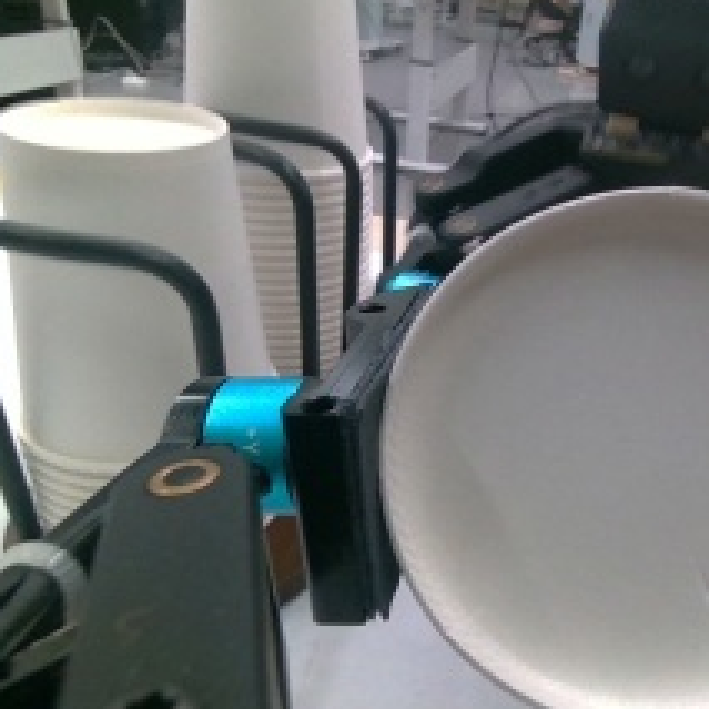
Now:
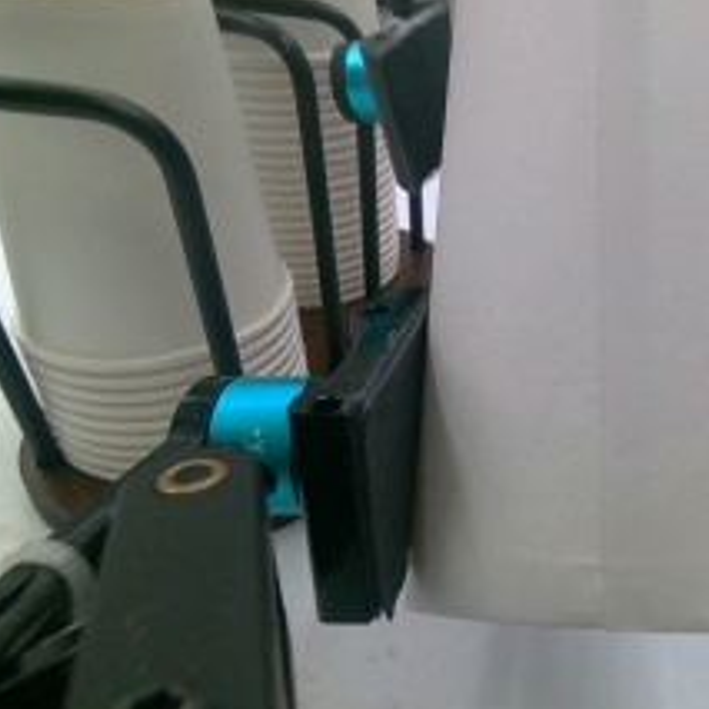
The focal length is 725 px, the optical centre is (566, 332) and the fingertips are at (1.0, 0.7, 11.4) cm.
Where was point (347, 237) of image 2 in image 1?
[329, 332]
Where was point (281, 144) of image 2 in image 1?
[276, 249]
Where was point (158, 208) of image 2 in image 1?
[177, 336]
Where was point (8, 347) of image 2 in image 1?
[10, 444]
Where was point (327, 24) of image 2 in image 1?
[325, 151]
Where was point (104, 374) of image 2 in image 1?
[102, 476]
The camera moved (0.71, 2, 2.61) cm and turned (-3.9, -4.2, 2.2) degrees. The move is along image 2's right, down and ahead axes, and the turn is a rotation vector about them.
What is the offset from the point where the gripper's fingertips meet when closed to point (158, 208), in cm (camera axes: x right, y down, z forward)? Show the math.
Match in image 1: (177, 336)
Lens distortion: small
Without the rotation = (177, 336) rotated by (3.9, 4.2, -2.2) degrees = (242, 301)
Parallax in y = 301 - 208 = 93 px
Pixels from centre = 301 - 332 = -31 px
Depth = (focal length * move down - pixels from centre * move ahead) / parallax = (725 * 2 - (-31) * 2.61) / 93 = (1450 - (-80.91)) / 93 = 1530.91 / 93 = 16.5 cm
Right of the camera = (x - centre x) * depth / focal length = (158 - 566) * 16.5 / 725 = -9.3 cm
Down from the camera = (y - centre y) * depth / focal length = (208 - 332) * 16.5 / 725 = -2.8 cm
From the fingertips = (right, down, depth) - fingertips = (-9.3, -2.8, 16.5) - (1.0, 0.7, 11.4) = (-10.3, -3.5, 5.1) cm
Is that point where the fingertips would close? no
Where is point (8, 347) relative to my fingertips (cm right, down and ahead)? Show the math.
Match in image 1: (10, 444)
Lens distortion: small
Without the rotation = (10, 444) rotated by (3.9, 4.2, -2.2) degrees = (98, 409)
Parallax in x = 98 - 8 = 90 px
Pixels from centre = 98 - 566 = -468 px
Depth = (focal length * move right - pixels from centre * move ahead) / parallax = (725 * 0.71 - (-468) * 2.61) / 90 = (514.75 - (-1221.48)) / 90 = 1736.23 / 90 = 19.3 cm
Right of the camera = (x - centre x) * depth / focal length = (8 - 566) * 19.3 / 725 = -14.9 cm
Down from the camera = (y - centre y) * depth / focal length = (347 - 332) * 19.3 / 725 = 0.4 cm
From the fingertips = (right, down, depth) - fingertips = (-14.9, 0.4, 19.3) - (1.0, 0.7, 11.4) = (-15.9, -0.3, 7.9) cm
Is that point where the fingertips would close? no
